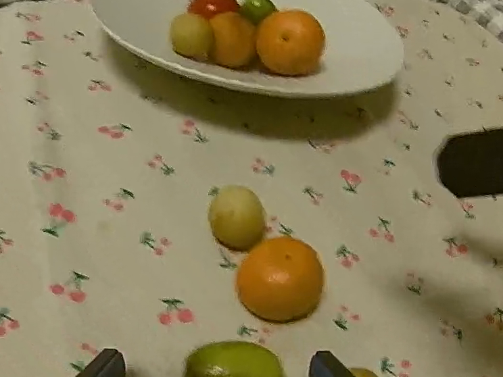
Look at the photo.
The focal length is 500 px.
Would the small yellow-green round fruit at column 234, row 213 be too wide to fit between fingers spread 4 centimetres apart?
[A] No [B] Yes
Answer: A
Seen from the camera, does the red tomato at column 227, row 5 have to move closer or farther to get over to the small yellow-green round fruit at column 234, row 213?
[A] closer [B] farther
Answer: A
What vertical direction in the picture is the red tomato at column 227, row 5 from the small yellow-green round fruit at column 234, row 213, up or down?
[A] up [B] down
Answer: A
